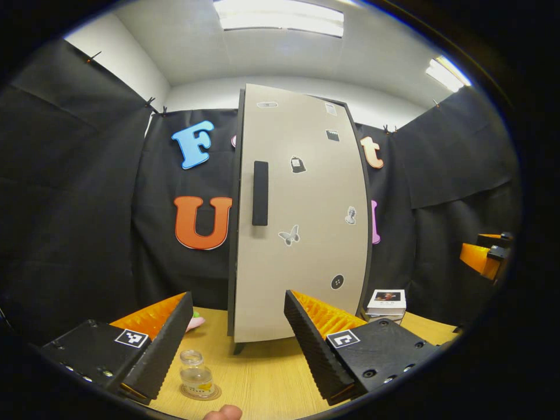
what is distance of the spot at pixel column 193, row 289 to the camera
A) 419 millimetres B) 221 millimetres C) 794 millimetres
C
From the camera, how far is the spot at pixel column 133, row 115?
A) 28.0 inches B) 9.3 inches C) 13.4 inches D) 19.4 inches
A
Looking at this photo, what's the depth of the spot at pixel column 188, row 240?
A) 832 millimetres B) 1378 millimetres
A
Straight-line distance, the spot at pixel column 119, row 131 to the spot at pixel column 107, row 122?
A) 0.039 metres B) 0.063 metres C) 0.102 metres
C
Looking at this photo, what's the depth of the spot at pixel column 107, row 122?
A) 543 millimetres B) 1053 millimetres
A
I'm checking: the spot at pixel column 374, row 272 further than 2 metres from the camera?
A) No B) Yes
A
